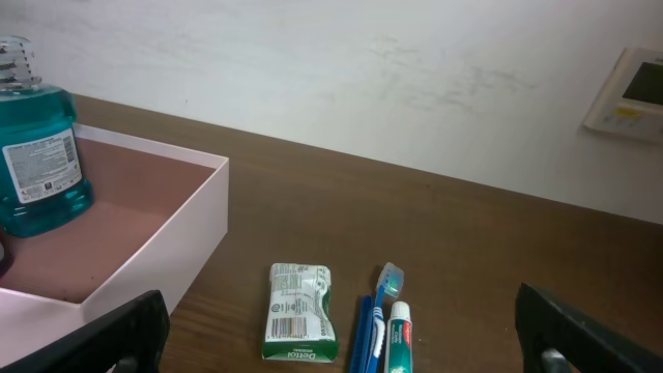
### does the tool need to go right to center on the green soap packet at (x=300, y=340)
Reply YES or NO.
NO

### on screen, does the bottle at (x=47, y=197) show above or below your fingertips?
In the image, the bottle at (x=47, y=197) is above the fingertips.

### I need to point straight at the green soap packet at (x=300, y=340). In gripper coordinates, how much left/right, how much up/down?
The gripper should go 2.0 cm left and 13.0 cm down.

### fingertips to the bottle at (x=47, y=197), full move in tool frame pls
Using the gripper's own axes, the move from the fingertips to the bottle at (x=47, y=197) is 26.8 cm left, 7.0 cm down and 20.8 cm forward.

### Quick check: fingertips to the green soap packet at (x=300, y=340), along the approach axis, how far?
Close to 10.1 cm.

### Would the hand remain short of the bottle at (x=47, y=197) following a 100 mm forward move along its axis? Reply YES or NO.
YES

